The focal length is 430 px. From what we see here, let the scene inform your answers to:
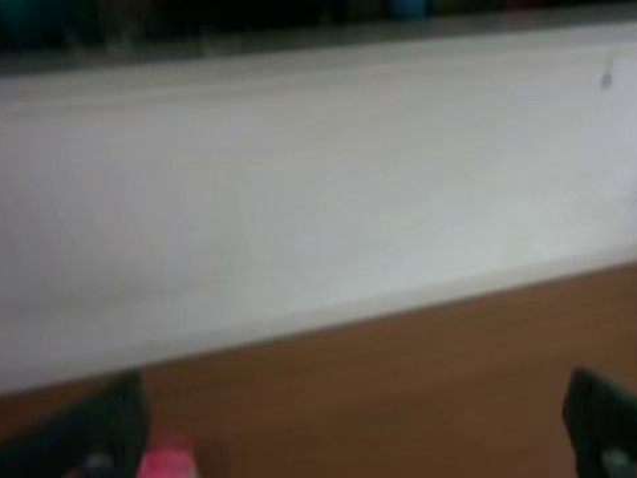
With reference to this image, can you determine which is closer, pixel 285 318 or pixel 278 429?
pixel 278 429

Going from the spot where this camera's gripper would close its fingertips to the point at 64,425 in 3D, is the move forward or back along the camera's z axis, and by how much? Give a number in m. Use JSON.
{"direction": "back", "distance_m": 0.021}

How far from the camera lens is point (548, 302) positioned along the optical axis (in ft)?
2.158

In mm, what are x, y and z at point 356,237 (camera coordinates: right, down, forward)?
(54, -3, 599)

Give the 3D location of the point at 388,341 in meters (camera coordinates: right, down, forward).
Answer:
(0.103, 0.150, 0.624)

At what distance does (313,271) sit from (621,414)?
21.72 inches

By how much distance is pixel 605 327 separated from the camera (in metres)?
0.602

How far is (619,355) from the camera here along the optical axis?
1.835 feet

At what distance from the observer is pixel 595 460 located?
0.258 ft

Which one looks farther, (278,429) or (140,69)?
(278,429)

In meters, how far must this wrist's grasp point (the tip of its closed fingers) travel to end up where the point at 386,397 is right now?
0.490

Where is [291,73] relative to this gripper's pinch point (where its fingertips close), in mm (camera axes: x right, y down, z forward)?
(-37, -214, 378)

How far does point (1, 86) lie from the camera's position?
17.26 inches

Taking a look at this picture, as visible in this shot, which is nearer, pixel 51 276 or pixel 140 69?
pixel 140 69

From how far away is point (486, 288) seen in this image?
0.695 metres

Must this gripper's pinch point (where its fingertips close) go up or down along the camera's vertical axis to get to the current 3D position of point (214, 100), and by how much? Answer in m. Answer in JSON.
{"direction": "up", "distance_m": 0.183}

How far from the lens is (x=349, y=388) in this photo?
56.5cm

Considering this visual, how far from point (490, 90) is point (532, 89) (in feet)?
0.197

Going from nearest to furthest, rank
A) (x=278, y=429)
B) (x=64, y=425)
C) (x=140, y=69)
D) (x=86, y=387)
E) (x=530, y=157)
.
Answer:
(x=64, y=425) < (x=140, y=69) < (x=278, y=429) < (x=530, y=157) < (x=86, y=387)

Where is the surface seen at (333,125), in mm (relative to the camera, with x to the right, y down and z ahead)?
(19, -134, 508)

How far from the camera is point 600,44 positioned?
0.507 m

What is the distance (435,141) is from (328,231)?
184 mm

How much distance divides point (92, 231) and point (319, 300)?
0.308 m

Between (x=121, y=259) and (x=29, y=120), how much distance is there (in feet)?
0.594

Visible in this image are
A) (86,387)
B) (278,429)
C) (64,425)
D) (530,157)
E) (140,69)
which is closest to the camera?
(64,425)

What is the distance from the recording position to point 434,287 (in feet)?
2.226

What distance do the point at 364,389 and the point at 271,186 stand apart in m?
0.288
